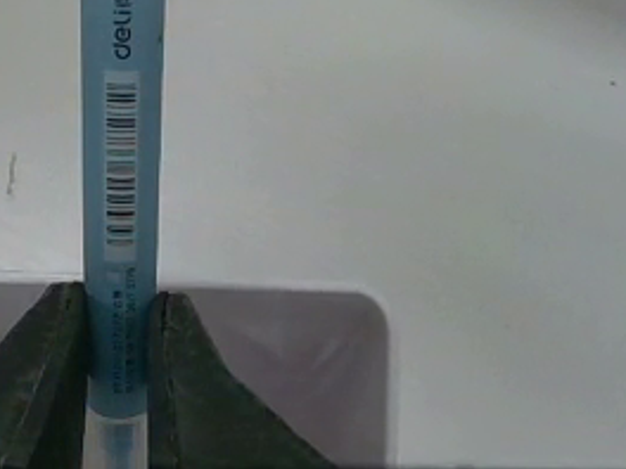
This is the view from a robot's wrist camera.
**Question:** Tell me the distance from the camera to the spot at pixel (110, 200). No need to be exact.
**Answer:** about 132 mm

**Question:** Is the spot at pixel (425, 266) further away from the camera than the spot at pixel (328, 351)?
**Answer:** yes

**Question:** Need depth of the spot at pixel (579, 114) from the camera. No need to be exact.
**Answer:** about 366 mm

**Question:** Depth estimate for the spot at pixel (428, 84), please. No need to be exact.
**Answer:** about 363 mm

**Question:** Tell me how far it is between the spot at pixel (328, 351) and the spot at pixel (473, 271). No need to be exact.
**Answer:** about 156 mm

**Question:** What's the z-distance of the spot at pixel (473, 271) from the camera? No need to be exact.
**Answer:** about 333 mm

